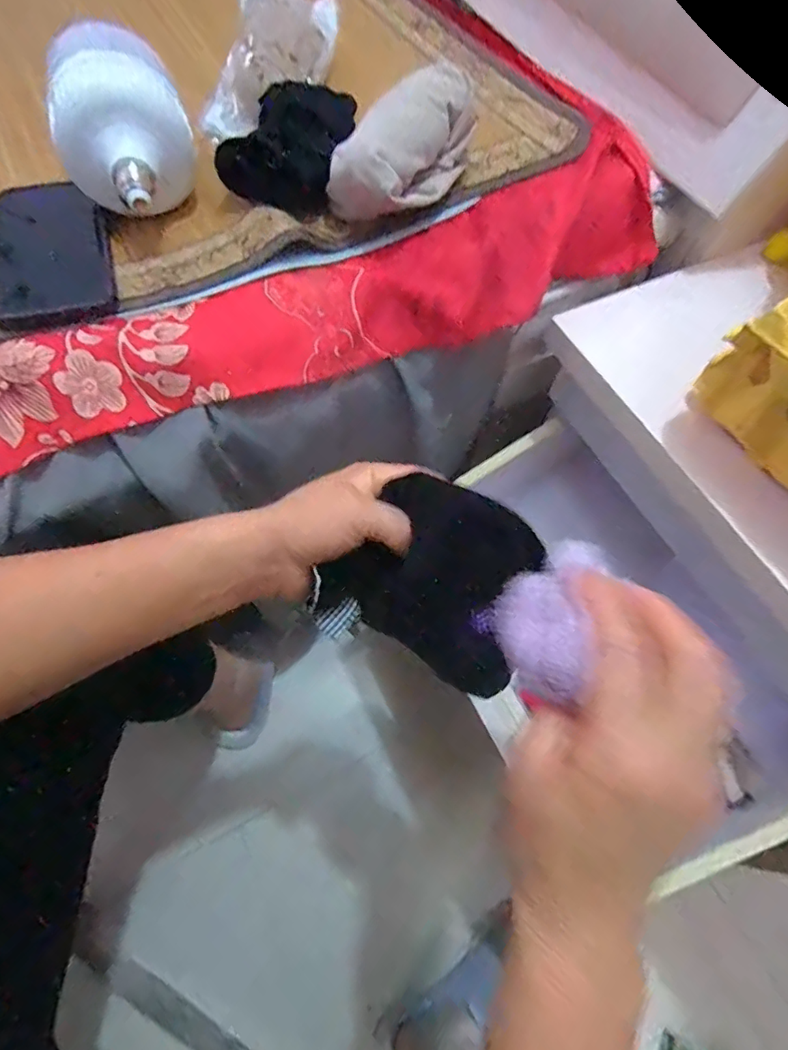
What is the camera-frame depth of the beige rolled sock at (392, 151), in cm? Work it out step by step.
Edges: (468, 75), (345, 221)
Actual size across the line of sight ≈ 14.3 cm
Size in the image = √((468 - 345)² + (221 - 75)²) = 191 px
Focal length ≈ 530 px
Distance = focal length × actual size / size in the image = 530 × 14.3 / 191 = 39.7 cm
